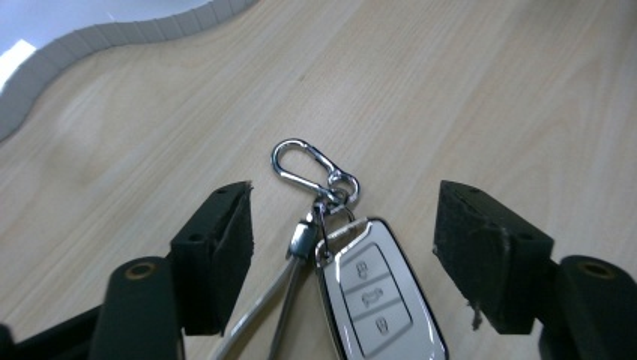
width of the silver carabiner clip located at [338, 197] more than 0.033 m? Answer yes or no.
no
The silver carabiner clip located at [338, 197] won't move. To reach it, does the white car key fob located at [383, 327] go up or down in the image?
up
